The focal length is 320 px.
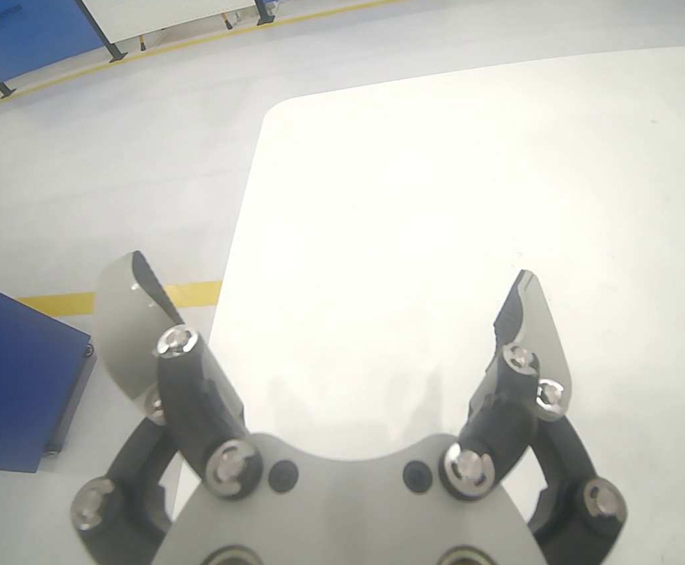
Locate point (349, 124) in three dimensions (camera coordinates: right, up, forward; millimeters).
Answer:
(10, 238, 460)

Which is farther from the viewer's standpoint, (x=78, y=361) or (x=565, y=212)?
(x=78, y=361)

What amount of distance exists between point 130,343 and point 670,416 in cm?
32.4

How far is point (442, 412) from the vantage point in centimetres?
24.6

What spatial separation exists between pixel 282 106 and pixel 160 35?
3238mm

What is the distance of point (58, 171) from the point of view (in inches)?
76.89

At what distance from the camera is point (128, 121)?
2.075m

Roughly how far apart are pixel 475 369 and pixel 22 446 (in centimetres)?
141.9

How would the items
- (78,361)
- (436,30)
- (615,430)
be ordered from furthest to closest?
(436,30), (78,361), (615,430)

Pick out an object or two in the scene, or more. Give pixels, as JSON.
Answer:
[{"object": "blue panel", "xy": [4, 384]}]

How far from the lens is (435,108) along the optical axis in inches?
17.27

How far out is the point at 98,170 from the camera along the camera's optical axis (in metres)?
1.857

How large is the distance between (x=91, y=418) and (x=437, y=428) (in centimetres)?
137.6

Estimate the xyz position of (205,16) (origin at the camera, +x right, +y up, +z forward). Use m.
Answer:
(-1.160, 2.225, 2.445)

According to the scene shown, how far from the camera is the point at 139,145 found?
1.891 meters

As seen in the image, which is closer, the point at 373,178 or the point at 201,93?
the point at 373,178

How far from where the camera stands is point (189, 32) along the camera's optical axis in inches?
102.80

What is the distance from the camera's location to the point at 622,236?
0.280 m
